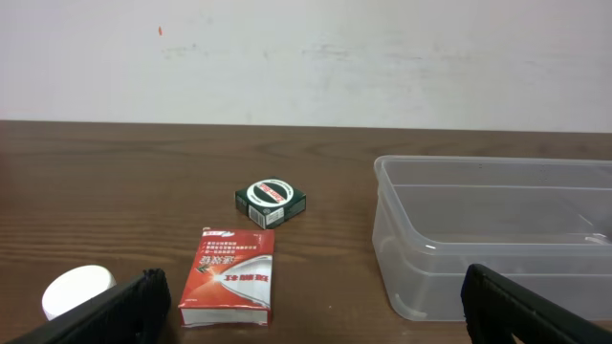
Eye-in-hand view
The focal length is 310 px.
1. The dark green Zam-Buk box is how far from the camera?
Depth: 361 millimeters.
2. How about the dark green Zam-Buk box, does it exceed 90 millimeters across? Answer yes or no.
no
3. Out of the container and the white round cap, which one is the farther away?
The container is more distant.
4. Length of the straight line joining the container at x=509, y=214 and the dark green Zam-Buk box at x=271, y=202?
Straight line: 270 millimeters.
